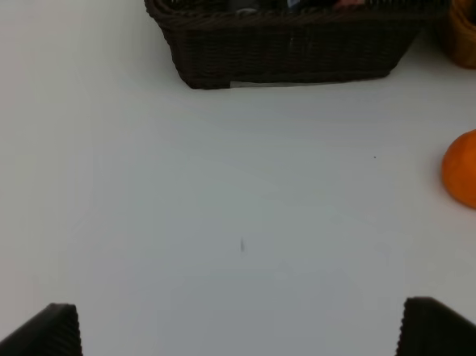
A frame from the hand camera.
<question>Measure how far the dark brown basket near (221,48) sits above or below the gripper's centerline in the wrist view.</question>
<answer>20 millimeters up</answer>
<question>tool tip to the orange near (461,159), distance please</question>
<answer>390 millimeters</answer>
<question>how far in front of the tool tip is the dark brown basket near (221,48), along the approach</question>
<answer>404 millimeters</answer>
